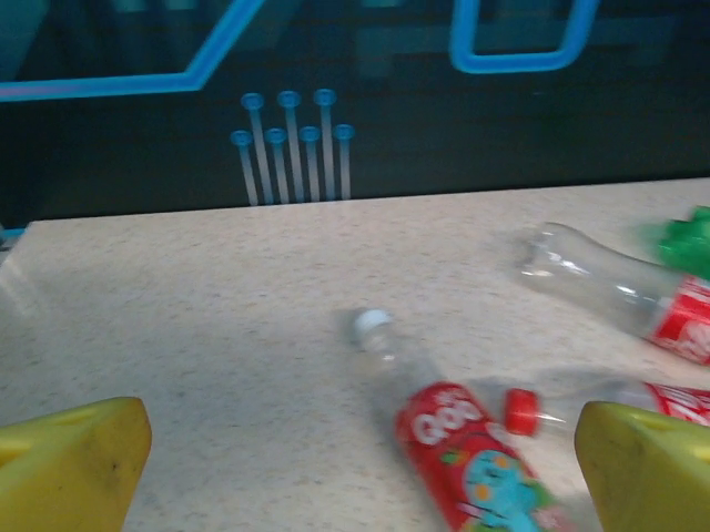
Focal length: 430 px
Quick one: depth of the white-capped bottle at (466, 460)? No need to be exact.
That's 24 centimeters.

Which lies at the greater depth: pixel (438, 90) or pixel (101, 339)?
It would be pixel (438, 90).

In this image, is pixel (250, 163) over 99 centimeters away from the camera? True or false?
false

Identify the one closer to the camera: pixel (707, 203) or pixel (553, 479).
Pretty sure it's pixel (553, 479).

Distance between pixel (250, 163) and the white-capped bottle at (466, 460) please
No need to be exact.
Best guess: 38 centimeters.

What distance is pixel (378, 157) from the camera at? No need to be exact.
Pixel (378, 157) sits about 49 centimeters away.

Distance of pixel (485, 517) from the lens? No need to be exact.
Estimated at 22 centimeters.

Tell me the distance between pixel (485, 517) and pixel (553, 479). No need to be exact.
I'd say 9 centimeters.

